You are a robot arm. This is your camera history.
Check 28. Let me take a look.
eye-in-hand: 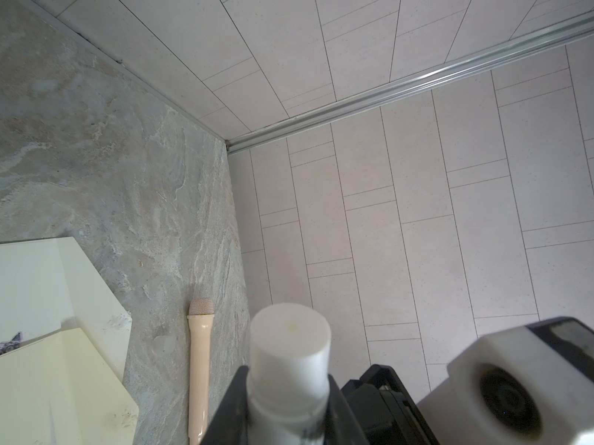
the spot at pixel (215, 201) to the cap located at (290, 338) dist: 0.592 meters.
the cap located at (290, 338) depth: 0.064 meters.
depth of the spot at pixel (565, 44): 0.605 meters.
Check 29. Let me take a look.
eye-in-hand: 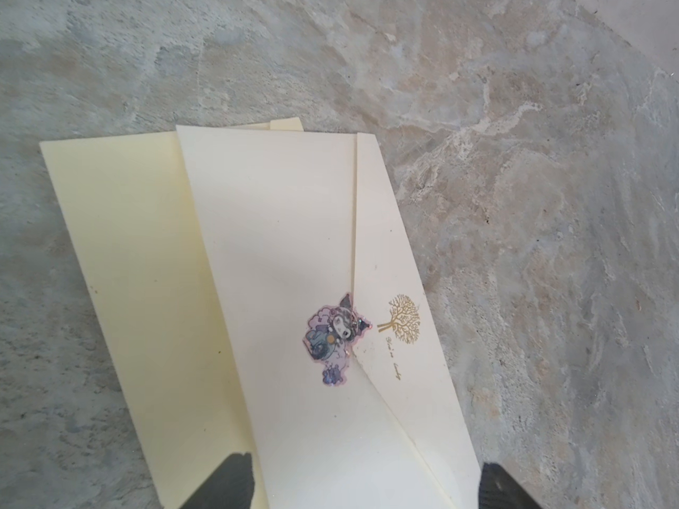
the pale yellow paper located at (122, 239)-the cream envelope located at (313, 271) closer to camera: The pale yellow paper.
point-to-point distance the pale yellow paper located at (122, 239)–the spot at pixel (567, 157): 0.327 meters.
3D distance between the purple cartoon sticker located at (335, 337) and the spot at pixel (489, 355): 0.104 meters.
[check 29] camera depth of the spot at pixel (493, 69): 0.282 meters.
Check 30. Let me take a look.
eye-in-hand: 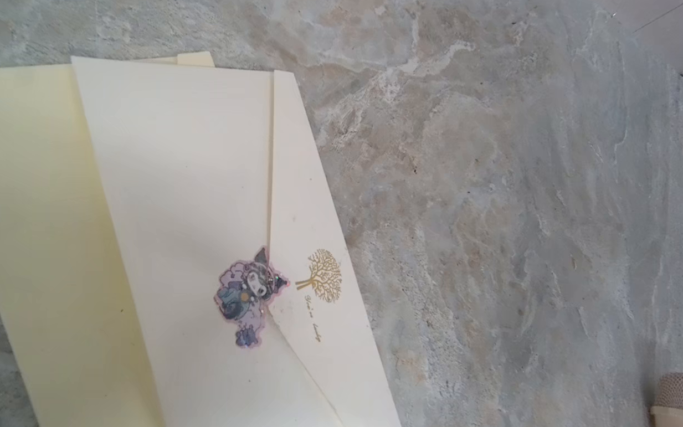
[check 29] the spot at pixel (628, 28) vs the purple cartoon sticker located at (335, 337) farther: The spot at pixel (628, 28).
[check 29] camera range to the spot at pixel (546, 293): 0.243 meters.
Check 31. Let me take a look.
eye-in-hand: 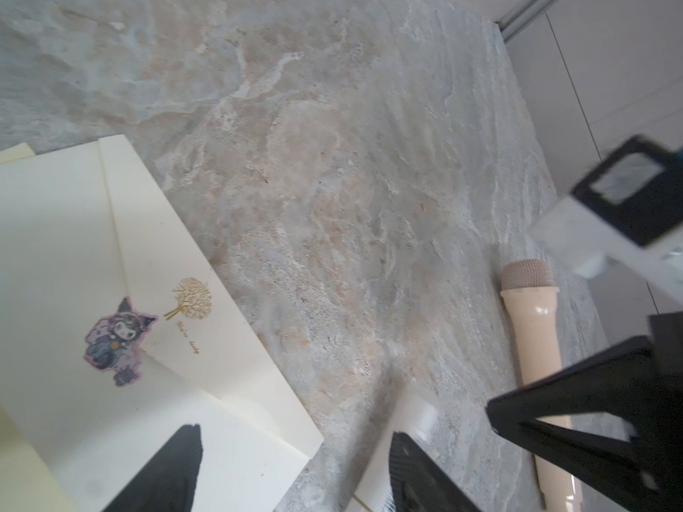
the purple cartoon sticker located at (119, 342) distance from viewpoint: 0.138 meters.
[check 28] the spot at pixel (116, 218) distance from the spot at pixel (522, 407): 0.436 meters.
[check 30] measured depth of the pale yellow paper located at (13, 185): 0.115 meters.
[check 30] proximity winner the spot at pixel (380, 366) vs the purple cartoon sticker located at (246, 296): The purple cartoon sticker located at (246, 296).
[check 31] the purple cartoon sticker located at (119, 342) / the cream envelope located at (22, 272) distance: 0.055 meters.
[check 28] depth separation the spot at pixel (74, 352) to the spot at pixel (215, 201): 0.363 meters.
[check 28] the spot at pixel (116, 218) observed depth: 0.347 meters.
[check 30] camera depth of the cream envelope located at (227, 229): 0.161 meters.
